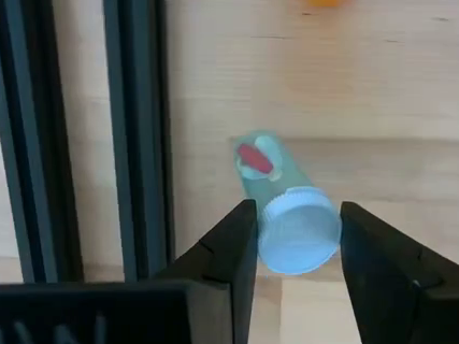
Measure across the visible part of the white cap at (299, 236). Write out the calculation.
True span ~ 2.6 cm
Opposite edges: (299, 187), (299, 273)
Span in pixels = 273 - 187 = 86 px
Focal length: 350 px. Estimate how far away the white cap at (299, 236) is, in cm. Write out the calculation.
Depth = focal length * true span / span in pixels = 350 * 2.6 / 86 = 10.6 cm
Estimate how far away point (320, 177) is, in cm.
17.3
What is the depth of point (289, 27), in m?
0.157
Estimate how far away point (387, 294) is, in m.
0.069
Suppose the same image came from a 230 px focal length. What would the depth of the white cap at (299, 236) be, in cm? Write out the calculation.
Depth = focal length * true span / span in pixels = 230 * 2.6 / 86 = 7.0 cm
